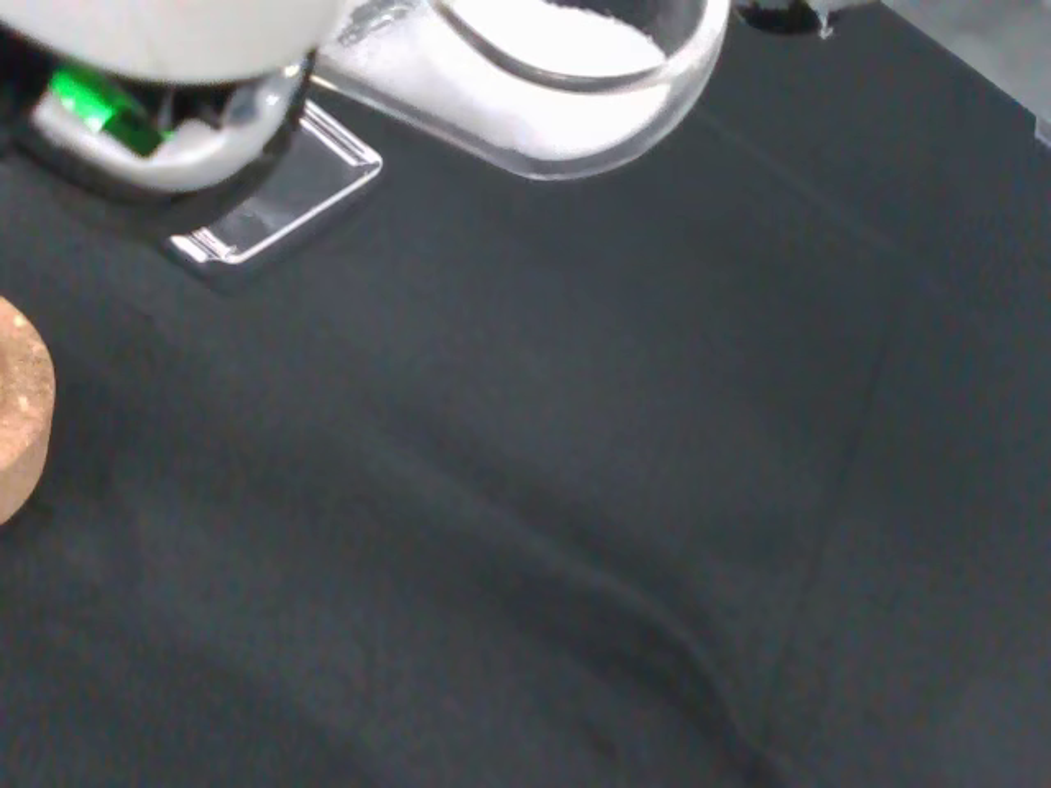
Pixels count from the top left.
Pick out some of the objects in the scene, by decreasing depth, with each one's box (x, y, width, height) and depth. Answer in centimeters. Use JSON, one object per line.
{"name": "clear plastic tray", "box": [166, 102, 217, 177], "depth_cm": 39.7}
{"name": "round cork stopper", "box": [0, 299, 56, 225], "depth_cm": 26.0}

